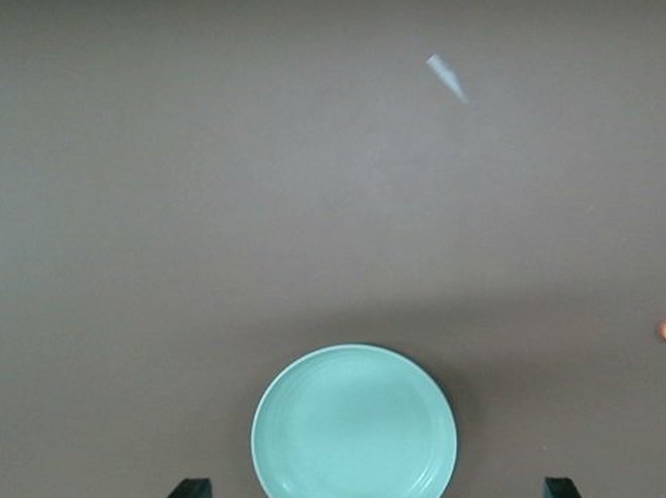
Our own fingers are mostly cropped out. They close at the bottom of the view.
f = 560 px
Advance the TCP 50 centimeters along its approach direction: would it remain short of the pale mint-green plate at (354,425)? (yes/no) no
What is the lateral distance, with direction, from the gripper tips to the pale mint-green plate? 5.0 centimeters left
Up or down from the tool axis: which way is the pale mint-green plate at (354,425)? down
